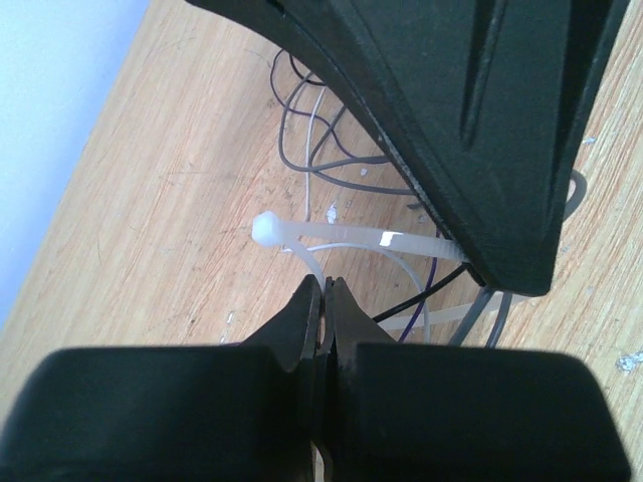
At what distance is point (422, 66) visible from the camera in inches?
3.20

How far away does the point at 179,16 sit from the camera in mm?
484

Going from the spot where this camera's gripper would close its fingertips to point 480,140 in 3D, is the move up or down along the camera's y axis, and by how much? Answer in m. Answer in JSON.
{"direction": "up", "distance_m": 0.040}

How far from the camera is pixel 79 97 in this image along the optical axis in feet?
1.823

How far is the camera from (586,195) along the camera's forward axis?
17.7 centimetres

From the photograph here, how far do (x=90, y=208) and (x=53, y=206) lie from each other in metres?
0.144

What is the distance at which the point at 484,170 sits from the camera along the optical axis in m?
0.083

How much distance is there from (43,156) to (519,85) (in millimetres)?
633

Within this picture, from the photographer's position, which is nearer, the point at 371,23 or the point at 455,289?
the point at 371,23

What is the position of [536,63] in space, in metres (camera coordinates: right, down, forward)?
(0.046, -0.038, 0.083)

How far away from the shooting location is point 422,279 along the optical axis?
0.694 feet

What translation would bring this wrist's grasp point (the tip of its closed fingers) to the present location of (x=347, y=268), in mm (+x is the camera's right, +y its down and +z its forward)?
(22, -2, 92)

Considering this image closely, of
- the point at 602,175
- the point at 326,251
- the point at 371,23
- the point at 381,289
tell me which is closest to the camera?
the point at 371,23

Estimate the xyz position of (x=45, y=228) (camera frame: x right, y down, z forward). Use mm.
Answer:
(-398, -20, 561)

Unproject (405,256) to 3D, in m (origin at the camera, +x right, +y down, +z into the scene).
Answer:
(0.047, 0.008, 0.221)

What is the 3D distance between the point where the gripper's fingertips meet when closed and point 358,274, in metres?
0.090

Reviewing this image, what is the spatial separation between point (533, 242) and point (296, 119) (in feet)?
0.819

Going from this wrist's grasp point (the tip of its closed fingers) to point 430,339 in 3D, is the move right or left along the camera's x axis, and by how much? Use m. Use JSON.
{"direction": "right", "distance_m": 0.061}

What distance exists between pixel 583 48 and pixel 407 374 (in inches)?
3.28

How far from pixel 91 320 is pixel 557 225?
43.0cm

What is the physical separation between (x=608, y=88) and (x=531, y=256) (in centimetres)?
15.5

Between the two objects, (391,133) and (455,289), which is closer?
(391,133)

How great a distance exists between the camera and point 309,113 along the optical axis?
0.298 metres

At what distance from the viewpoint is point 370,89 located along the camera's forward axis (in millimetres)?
84

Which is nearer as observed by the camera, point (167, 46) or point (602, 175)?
point (602, 175)

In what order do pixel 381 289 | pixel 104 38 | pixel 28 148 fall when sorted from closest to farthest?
1. pixel 381 289
2. pixel 28 148
3. pixel 104 38

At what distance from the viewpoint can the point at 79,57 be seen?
1.786ft
